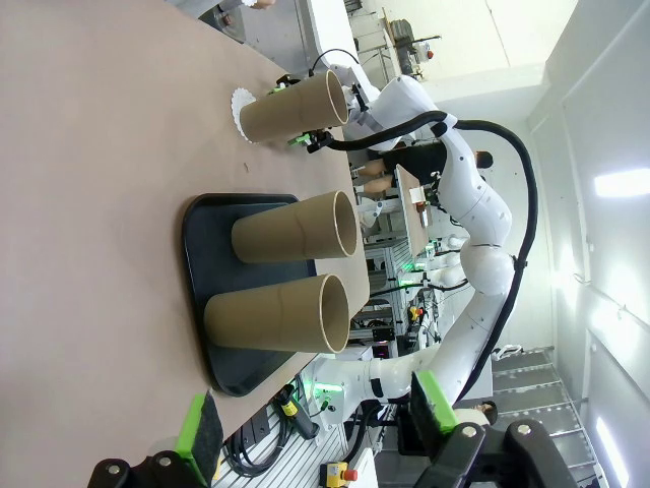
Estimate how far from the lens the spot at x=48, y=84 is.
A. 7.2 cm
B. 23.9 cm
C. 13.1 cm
B
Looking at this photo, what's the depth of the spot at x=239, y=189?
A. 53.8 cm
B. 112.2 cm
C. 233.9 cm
A
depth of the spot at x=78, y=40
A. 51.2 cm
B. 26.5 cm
B
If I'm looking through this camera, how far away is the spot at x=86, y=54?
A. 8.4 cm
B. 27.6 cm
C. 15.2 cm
B
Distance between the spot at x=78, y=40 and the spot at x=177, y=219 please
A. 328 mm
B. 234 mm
B
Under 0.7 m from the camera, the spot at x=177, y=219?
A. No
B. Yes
B
